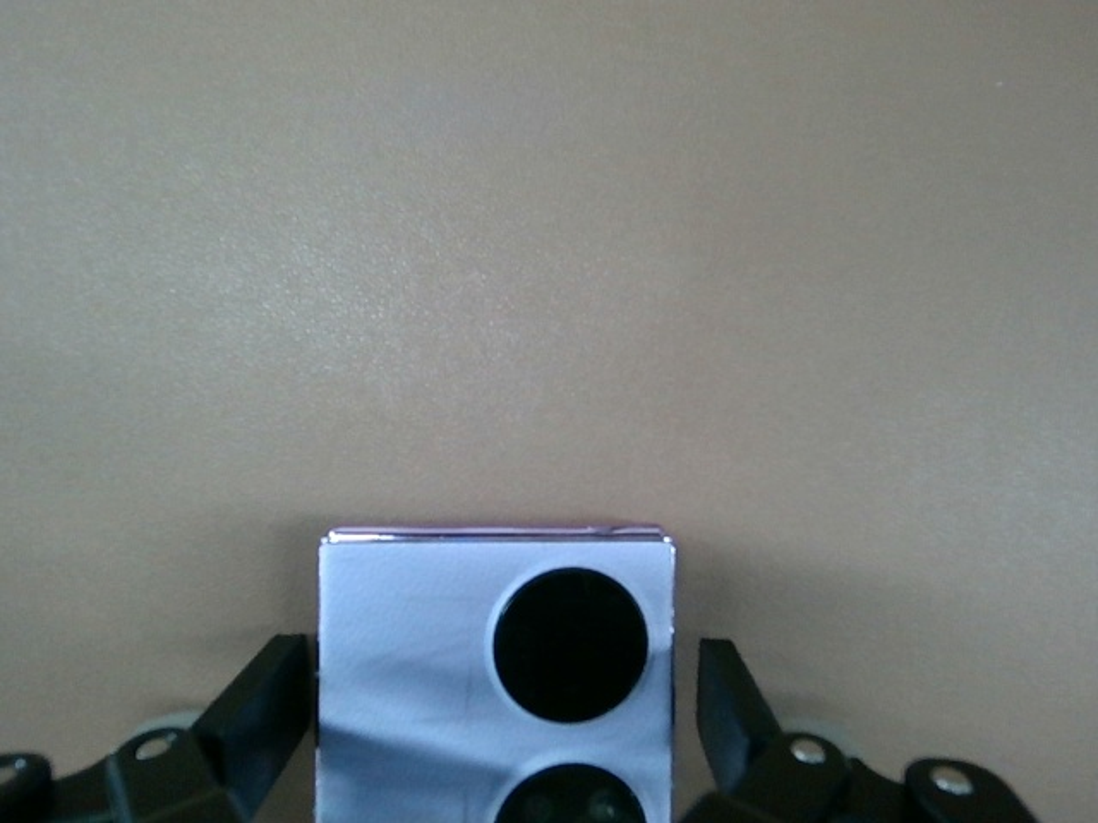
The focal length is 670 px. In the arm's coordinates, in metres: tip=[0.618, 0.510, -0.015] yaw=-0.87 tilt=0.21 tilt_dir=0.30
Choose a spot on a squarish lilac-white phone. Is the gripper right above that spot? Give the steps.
Squarish lilac-white phone: pixel (412, 650)
Going straight down, the gripper lands at: (509, 655)
Gap right in the picture ≈ -0.020 m
Gap up in the picture ≈ 0.010 m
Picture right, in the arm's axes = (cos(yaw), sin(yaw)) = (cos(-0.87), sin(-0.87)) = (0.645, -0.764)
Picture up, in the arm's axes = (-sin(yaw), cos(yaw)) = (0.764, 0.645)
Move = gap right × picture right + gap up × picture up = -0.020 × (0.645, -0.764) + 0.010 × (0.764, 0.645) = (-0.005, 0.022) m
Target = tip + move = (0.618, 0.510) + (-0.005, 0.022) = (0.613, 0.532) m
Length of the move = √((-0.005)² + 0.022²) = 0.023 m
Lined up (within 0.02 m)? 0.023 ≥ 0.02, so no
